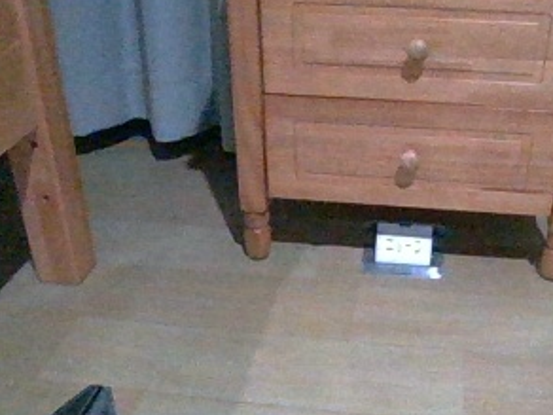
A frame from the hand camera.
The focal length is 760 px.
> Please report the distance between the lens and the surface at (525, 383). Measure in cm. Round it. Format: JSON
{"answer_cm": 84}
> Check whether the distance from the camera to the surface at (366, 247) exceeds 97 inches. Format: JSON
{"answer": false}
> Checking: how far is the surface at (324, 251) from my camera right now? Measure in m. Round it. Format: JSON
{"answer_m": 1.12}
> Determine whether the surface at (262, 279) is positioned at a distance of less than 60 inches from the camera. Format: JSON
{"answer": true}
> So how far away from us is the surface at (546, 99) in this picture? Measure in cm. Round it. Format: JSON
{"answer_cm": 87}
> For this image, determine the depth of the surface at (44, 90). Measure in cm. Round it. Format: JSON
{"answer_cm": 91}
